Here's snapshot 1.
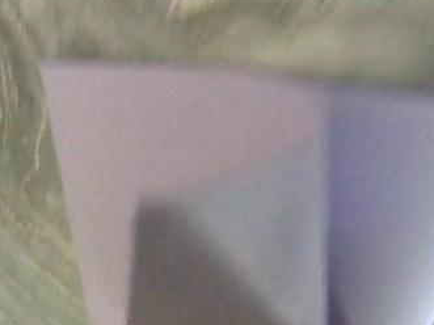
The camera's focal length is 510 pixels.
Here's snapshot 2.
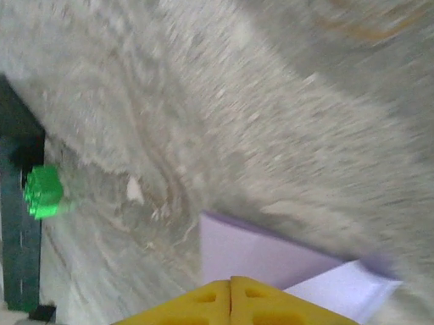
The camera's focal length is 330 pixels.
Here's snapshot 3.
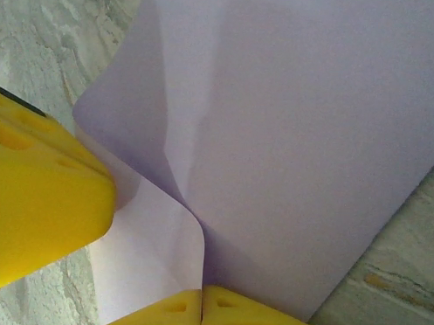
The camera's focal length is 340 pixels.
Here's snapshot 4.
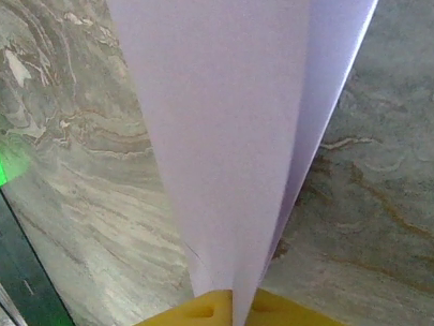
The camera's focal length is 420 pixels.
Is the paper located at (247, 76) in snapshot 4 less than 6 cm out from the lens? no
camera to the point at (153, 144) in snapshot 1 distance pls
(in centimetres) about 8.8 cm
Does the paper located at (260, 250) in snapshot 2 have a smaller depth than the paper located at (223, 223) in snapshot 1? no
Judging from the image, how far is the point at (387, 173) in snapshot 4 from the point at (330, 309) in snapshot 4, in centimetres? about 5.5 cm
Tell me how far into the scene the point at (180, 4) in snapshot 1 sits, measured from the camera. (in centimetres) about 7.4 cm
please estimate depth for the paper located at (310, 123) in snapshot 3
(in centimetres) about 8.0 cm
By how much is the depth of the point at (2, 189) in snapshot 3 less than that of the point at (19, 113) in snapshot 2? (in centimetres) 30.2 cm
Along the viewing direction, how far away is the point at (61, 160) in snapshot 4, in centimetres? about 22.3 cm
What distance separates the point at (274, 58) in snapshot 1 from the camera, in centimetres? about 6.4 cm
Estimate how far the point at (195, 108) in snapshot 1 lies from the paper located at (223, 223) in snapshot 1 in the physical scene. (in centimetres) about 1.8 cm
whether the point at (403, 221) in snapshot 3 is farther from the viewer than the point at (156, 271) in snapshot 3 no
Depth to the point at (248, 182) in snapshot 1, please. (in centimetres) about 7.4 cm
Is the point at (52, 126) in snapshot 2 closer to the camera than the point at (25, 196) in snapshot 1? no
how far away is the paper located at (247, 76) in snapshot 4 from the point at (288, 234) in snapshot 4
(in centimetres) about 4.7 cm
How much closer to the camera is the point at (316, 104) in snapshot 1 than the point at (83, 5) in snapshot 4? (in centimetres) 6.7 cm
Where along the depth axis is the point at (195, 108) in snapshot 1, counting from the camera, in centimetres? about 7.9 cm
